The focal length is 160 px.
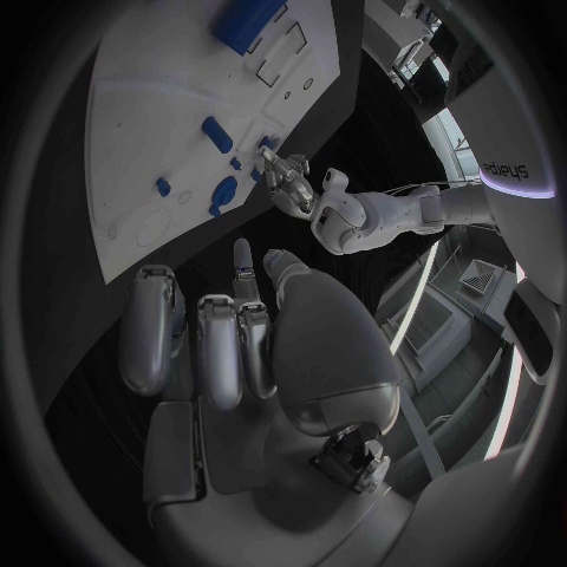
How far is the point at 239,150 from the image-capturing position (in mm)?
225

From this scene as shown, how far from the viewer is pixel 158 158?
110 mm

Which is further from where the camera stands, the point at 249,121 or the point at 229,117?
the point at 249,121

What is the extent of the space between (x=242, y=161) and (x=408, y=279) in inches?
129.11

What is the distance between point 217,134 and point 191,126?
0.028 metres

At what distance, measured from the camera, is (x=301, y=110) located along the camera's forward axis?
256 millimetres

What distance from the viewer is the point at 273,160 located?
0.272 meters

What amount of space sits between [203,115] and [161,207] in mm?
120

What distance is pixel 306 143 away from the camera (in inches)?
18.12

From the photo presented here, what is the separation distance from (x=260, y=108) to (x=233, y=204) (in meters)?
0.241

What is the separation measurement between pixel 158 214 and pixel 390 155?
1.575 metres

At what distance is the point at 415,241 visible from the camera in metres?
1.100

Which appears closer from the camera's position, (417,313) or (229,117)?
(229,117)

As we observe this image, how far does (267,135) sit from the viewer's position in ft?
0.815

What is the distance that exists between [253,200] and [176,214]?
33.5 centimetres

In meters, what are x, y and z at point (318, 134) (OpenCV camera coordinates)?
(0.139, -0.421, 0.460)

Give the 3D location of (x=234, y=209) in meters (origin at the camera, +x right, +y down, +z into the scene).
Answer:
(-0.132, -0.173, 0.442)

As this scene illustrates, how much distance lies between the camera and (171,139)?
0.107 m

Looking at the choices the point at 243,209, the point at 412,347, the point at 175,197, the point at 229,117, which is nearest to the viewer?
the point at 229,117

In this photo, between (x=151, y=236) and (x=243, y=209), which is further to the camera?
(x=243, y=209)

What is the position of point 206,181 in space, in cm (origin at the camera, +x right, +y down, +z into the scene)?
(-12.1, -13.4, 22.7)

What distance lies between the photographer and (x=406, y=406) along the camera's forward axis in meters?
1.184

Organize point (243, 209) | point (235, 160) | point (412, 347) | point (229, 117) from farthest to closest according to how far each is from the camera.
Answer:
1. point (412, 347)
2. point (243, 209)
3. point (235, 160)
4. point (229, 117)
